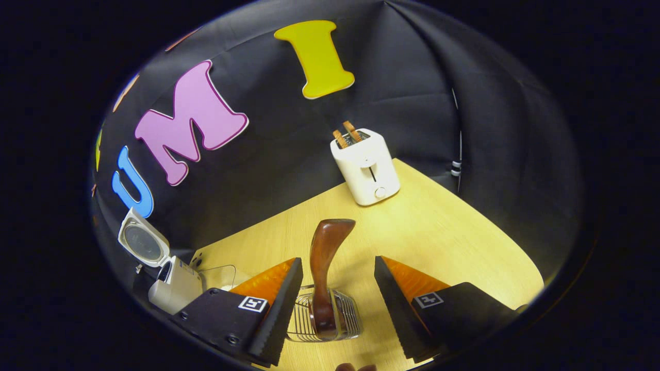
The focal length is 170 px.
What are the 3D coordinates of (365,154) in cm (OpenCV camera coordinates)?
(6.9, -8.0, 31.9)

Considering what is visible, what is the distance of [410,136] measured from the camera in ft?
1.487

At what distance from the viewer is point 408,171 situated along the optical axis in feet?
1.396

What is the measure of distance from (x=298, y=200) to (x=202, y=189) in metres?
0.339

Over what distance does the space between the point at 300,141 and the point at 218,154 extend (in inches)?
9.45

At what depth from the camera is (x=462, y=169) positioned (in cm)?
42.3

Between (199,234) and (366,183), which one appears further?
(199,234)

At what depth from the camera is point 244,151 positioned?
39.9 centimetres

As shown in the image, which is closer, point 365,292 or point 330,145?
point 365,292

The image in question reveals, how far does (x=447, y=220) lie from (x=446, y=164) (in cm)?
32.7

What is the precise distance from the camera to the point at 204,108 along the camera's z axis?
27.0 centimetres

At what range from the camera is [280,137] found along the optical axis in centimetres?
41.3

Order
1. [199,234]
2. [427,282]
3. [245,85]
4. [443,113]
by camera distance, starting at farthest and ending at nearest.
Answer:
[199,234], [443,113], [245,85], [427,282]

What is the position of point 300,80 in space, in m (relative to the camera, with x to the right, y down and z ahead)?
(-0.077, -0.309, 0.321)

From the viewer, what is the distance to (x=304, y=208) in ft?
1.760

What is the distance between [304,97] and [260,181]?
1.017 ft

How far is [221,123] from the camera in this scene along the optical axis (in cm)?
31.6

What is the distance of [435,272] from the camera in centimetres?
18.9

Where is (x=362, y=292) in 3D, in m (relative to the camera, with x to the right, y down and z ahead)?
(0.050, 0.193, 0.219)

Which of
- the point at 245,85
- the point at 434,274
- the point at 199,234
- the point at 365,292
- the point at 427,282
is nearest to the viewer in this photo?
the point at 427,282

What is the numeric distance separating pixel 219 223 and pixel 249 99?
0.524 meters

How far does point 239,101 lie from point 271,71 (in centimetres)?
11.6
